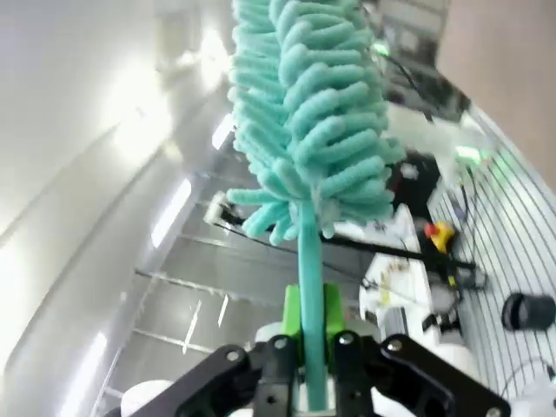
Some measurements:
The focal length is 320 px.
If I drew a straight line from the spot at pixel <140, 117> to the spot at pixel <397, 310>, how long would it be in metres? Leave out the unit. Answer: 2.43
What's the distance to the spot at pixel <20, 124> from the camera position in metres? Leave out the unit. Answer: 1.22
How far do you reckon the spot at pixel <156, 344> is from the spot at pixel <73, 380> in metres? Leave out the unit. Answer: 0.86
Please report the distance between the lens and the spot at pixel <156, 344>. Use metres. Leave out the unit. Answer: 2.58
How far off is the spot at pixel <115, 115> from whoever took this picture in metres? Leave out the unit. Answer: 2.09
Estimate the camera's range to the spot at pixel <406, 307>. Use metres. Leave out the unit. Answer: 0.91
